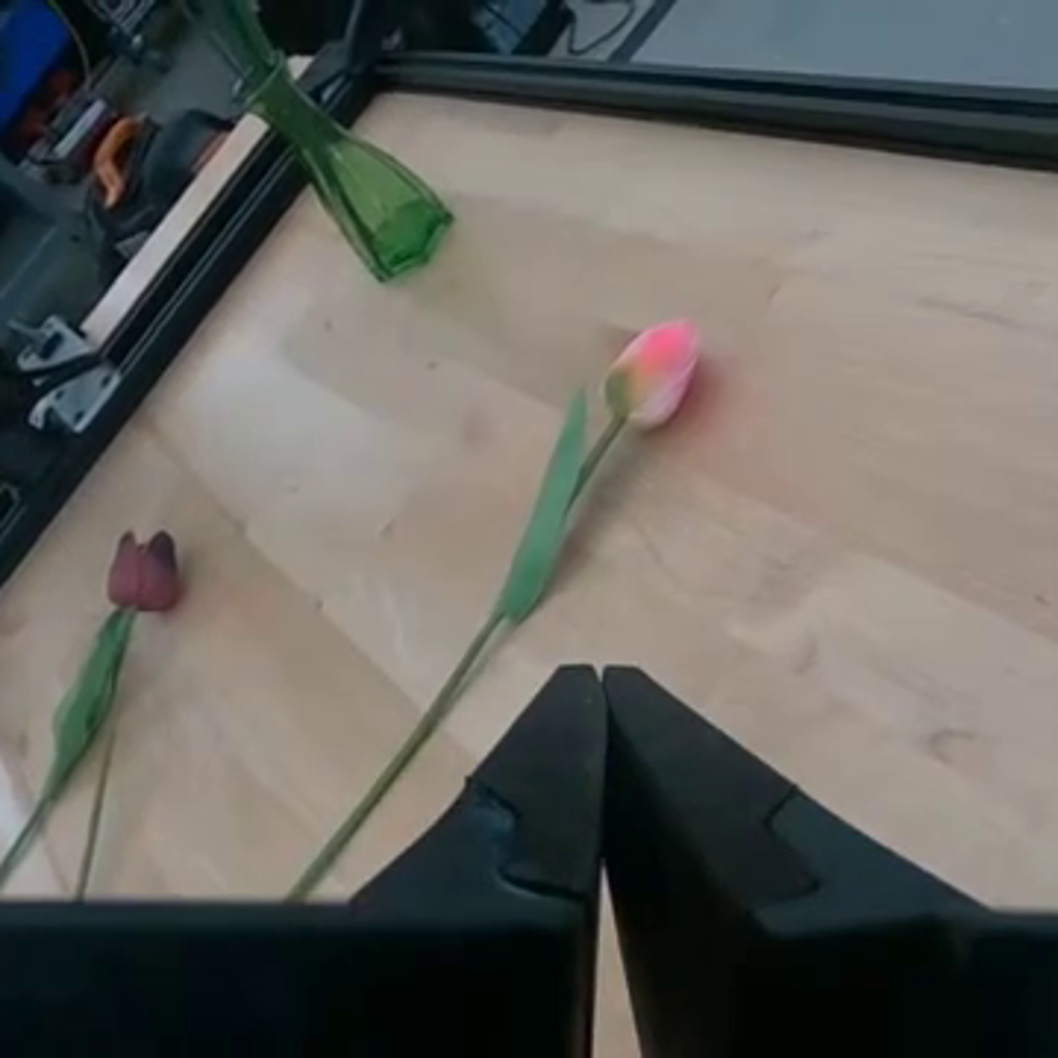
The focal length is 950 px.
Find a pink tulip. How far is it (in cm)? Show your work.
Pixel: (650, 371)
Edges: (629, 419), (677, 322)
Apparent size = √((677 - 629)² + (419 - 322)²) = 108 px
Actual size ≈ 4.3 cm
Distance = focal length · actual size / apparent size = 950 · 4.3 / 108 = 37.8 cm
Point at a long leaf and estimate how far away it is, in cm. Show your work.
Pixel: (542, 545)
Edges: (512, 622), (587, 418)
Apparent size = √((587 - 512)² + (622 - 418)²) = 217 px
Actual size ≈ 9.7 cm
Distance = focal length · actual size / apparent size = 950 · 9.7 / 217 = 42.5 cm
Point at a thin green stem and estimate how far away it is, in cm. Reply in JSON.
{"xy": [318, 868], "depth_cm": 38.8}
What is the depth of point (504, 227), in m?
0.524
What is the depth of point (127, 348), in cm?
69.3
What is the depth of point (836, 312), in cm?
37.0
